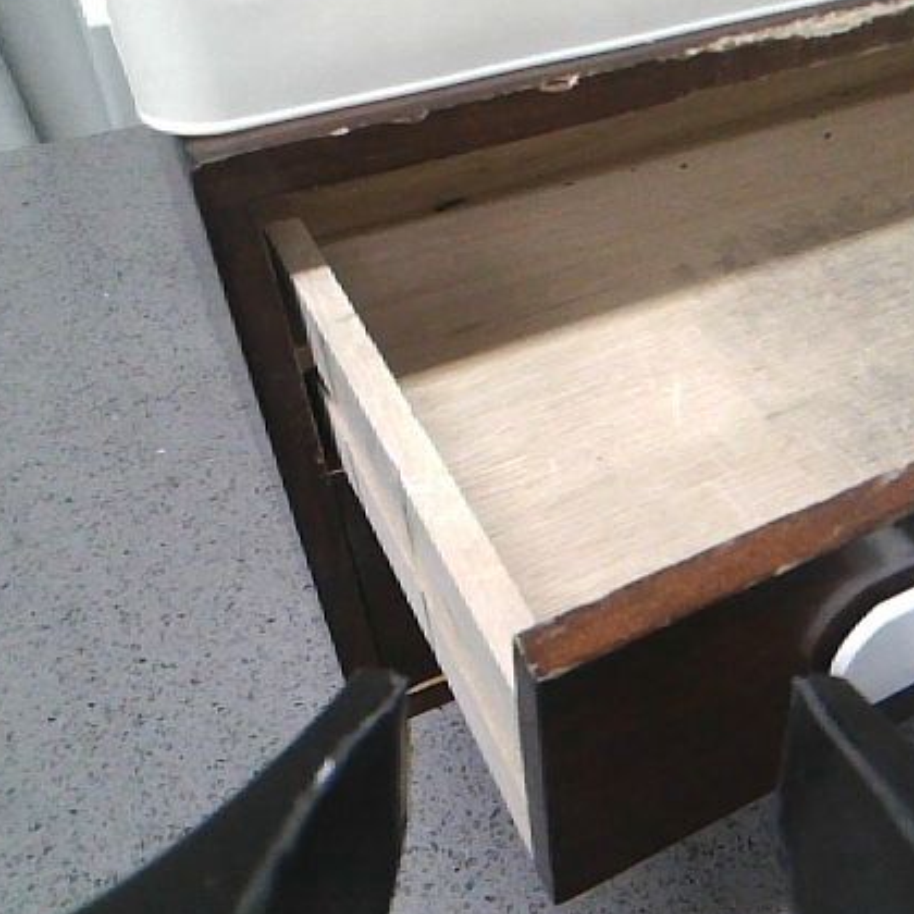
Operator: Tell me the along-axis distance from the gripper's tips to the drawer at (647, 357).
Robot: The approach depth from the fingertips to the drawer is about 206 mm.
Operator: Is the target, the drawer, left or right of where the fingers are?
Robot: Relative to the gripper, the drawer is on the right.
